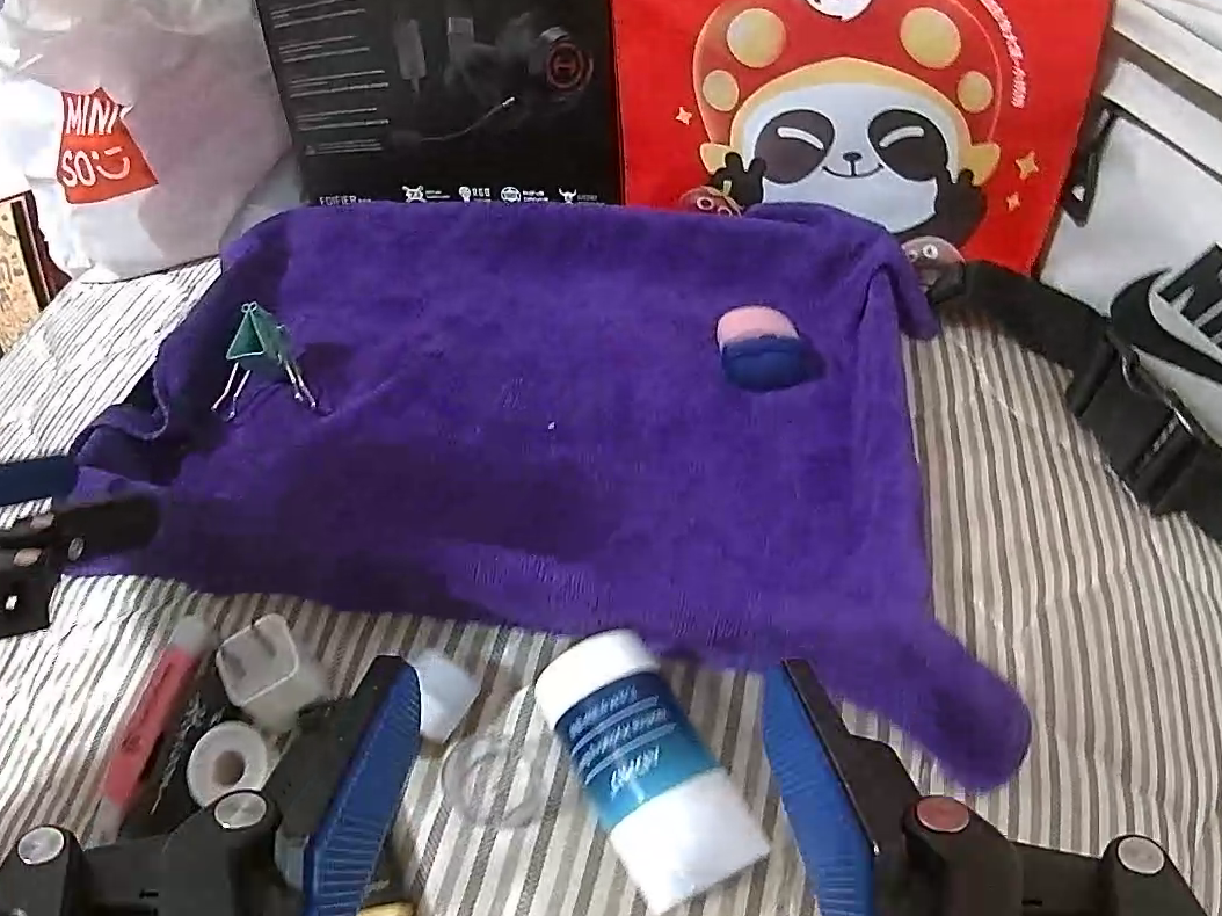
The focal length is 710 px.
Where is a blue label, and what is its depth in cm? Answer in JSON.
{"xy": [631, 741], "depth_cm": 17.6}
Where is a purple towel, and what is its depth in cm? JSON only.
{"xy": [533, 442], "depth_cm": 28.1}
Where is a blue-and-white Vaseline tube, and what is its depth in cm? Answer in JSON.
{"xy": [669, 808], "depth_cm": 16.4}
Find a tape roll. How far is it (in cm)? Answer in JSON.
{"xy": [231, 756], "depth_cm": 18.3}
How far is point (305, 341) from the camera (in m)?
0.34
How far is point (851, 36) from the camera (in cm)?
25.3
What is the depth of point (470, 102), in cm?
34.3
